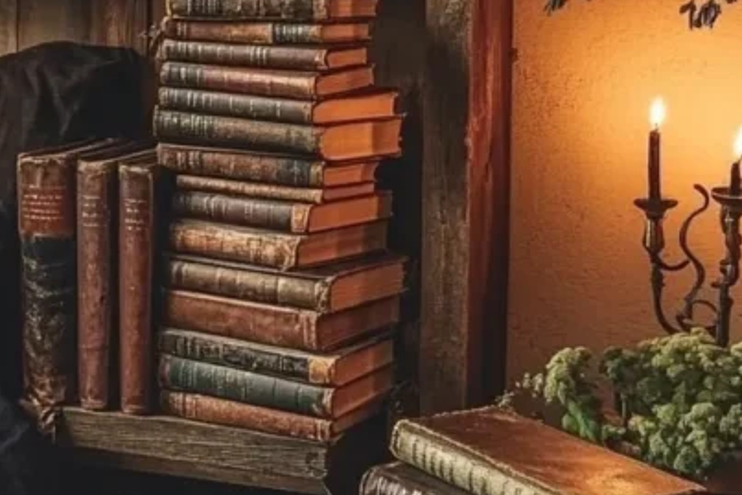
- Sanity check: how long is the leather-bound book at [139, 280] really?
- 0.24 m
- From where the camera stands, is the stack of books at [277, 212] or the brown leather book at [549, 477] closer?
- the brown leather book
